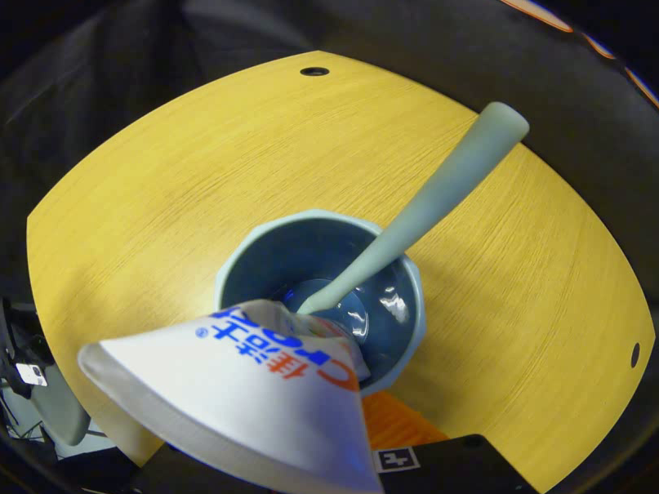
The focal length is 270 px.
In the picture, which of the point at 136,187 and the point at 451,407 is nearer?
the point at 451,407

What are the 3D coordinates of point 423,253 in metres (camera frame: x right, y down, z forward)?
(0.078, 0.005, 0.209)

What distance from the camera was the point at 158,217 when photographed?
0.736ft

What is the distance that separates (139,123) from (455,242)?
1.603ft

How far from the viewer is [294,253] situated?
126 mm

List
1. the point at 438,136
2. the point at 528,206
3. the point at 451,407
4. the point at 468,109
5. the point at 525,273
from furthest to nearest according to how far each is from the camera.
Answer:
the point at 468,109
the point at 438,136
the point at 528,206
the point at 525,273
the point at 451,407

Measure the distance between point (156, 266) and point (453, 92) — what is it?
49.1cm

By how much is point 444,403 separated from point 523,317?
114 mm

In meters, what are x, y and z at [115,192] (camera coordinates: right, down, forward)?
(-0.267, -0.086, 0.240)

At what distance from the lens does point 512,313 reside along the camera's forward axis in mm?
185

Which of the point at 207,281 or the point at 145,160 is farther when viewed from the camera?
the point at 145,160

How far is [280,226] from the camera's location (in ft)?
0.328

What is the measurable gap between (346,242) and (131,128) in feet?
1.437

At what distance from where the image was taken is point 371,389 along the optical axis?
7.5cm

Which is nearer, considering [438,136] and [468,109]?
[438,136]

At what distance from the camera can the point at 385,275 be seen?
119mm

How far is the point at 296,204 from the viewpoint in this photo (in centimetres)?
22.9

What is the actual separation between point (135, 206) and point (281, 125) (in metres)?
0.196

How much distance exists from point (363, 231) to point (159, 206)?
233 mm

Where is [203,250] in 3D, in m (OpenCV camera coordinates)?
(-0.110, 0.001, 0.211)

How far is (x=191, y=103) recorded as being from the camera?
308mm

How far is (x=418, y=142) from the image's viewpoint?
26.5 centimetres

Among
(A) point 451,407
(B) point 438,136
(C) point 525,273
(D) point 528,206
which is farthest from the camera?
(B) point 438,136
